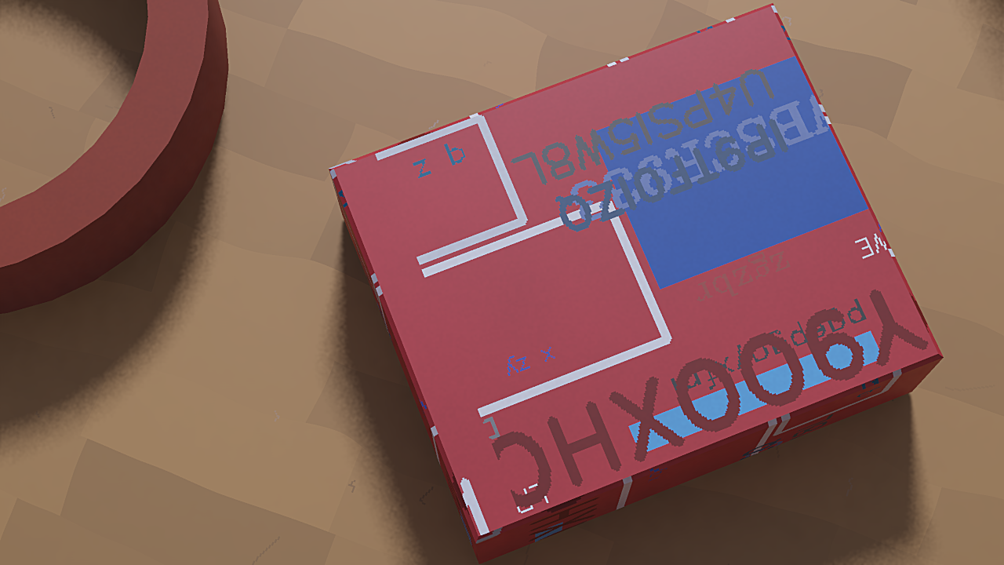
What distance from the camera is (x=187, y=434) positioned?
33.0cm

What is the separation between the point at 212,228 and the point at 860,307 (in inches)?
4.78

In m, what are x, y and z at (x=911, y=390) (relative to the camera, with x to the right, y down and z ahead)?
(0.074, 0.020, 0.328)

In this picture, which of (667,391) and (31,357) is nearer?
(667,391)

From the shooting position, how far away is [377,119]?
0.347m

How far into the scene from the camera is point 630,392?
0.996ft

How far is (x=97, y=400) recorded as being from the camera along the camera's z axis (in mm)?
332

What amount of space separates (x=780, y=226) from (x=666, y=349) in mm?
30

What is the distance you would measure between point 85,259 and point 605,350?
97 millimetres

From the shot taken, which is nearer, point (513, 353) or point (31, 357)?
point (513, 353)

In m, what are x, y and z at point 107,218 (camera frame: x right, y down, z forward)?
(-0.070, -0.011, 0.319)

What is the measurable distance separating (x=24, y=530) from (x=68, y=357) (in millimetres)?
32

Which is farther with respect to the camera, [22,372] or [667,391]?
[22,372]

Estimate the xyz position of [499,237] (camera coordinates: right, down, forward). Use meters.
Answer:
(0.000, -0.008, 0.312)

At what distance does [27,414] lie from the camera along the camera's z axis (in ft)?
1.087

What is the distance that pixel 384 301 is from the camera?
30.9 cm

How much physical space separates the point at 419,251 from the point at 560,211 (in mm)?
25

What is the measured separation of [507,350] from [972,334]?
0.090m

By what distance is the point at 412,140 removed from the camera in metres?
0.317

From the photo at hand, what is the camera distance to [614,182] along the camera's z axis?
1.031 feet

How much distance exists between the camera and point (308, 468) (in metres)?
0.328
